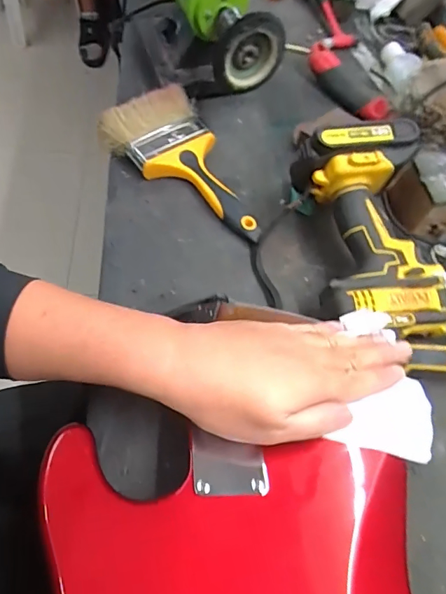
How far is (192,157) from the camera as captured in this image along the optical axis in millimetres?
522

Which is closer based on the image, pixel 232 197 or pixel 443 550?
pixel 443 550

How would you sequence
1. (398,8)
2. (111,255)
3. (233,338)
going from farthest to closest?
1. (398,8)
2. (111,255)
3. (233,338)

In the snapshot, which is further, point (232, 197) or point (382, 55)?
point (382, 55)

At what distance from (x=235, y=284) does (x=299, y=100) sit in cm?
31.4

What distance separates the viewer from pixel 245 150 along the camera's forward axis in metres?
0.572

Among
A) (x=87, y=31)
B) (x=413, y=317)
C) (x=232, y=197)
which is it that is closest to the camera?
(x=413, y=317)

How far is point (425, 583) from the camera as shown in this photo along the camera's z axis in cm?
32.5

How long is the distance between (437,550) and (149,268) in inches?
13.80

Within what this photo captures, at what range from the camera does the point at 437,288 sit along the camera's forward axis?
41.5cm

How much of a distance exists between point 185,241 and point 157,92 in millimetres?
202

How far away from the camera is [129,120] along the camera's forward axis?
52.2 centimetres

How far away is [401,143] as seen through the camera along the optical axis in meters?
0.459

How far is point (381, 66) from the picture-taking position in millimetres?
701

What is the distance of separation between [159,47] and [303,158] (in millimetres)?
300

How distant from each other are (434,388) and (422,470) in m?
0.078

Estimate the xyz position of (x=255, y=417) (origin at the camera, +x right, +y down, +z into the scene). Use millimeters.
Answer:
(21, 82, 290)

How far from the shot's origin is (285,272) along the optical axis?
0.470 meters

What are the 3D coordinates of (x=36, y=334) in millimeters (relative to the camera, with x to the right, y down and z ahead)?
(-130, 26, 290)

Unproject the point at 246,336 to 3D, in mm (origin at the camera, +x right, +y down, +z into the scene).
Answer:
(16, 30, 318)

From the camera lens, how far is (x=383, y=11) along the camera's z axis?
75.9 cm

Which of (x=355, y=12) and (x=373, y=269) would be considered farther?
(x=355, y=12)

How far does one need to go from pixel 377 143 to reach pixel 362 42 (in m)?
0.352
